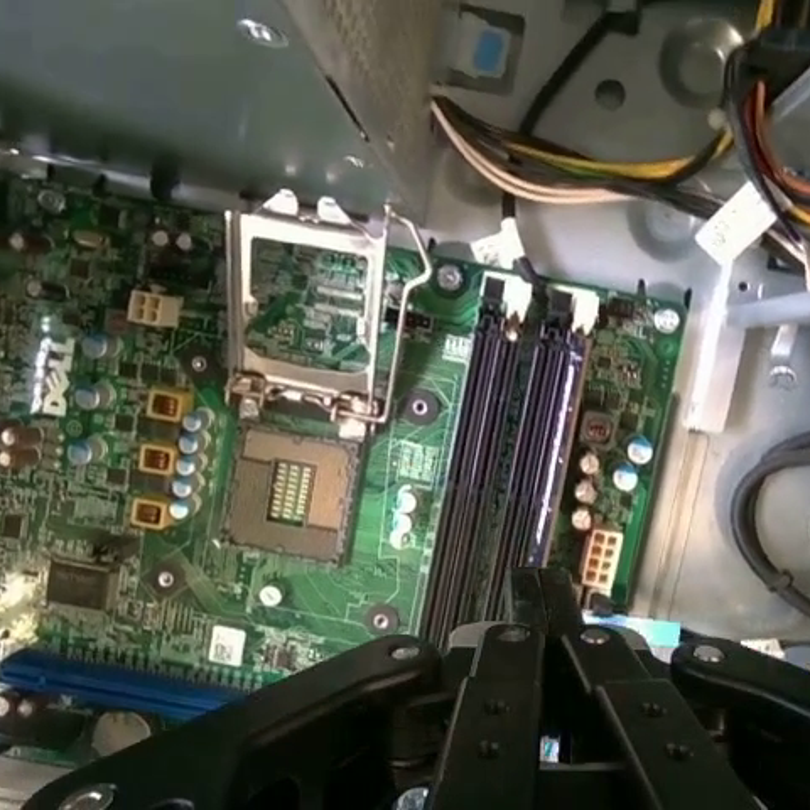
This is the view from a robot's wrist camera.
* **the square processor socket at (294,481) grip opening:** 4 cm
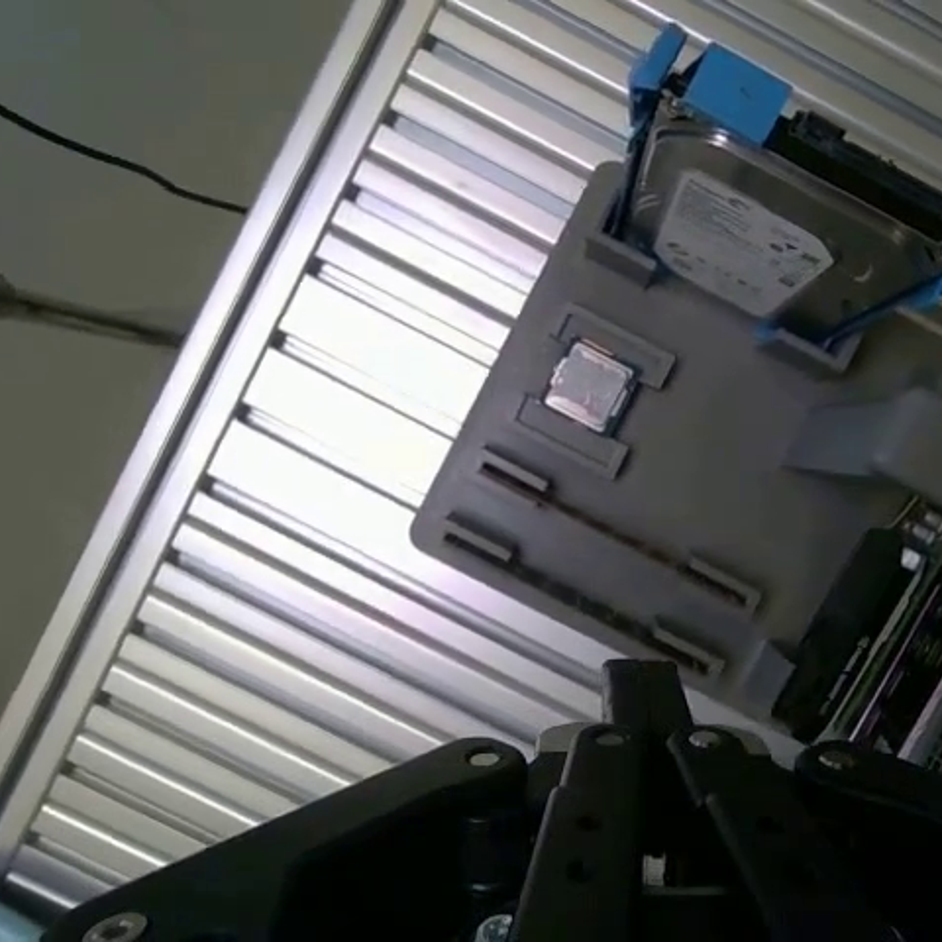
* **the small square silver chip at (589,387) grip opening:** 4 cm
